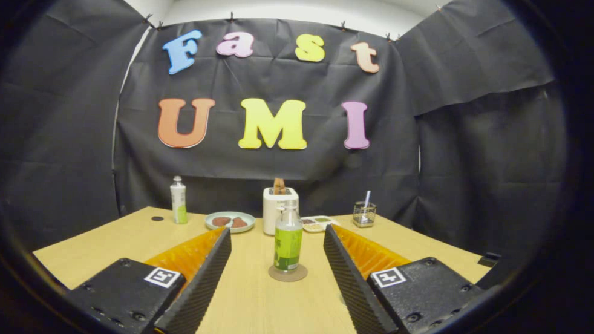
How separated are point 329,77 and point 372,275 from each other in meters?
1.123

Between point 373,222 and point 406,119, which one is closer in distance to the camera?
point 373,222

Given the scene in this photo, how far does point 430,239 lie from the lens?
0.509m

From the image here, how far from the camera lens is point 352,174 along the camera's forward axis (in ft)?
3.296

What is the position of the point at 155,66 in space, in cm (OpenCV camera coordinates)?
(-79.9, -64.6, 73.8)

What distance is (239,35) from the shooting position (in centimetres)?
85.2

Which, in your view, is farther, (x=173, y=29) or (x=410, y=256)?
(x=173, y=29)

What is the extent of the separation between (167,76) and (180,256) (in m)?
1.115

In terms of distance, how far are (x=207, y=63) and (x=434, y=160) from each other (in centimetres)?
141.2

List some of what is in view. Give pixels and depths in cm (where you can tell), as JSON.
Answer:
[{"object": "small clear cup", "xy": [364, 213]}, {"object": "plate", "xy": [232, 215], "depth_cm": 76.1}, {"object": "round brown coaster", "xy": [289, 276], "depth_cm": 37.4}, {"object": "small tray", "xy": [316, 224], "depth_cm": 72.9}, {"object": "white toaster", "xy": [279, 208]}, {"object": "wooden table", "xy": [264, 311]}]

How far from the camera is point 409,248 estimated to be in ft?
1.555

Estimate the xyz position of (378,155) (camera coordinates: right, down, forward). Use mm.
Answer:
(469, -69, 1042)

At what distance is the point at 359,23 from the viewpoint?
102.1cm

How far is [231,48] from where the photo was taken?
0.850 metres

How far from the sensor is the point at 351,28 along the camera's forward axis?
100.6 centimetres

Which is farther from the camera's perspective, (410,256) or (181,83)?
(181,83)

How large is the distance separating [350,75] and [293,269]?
112.1cm

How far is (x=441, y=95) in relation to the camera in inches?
30.85
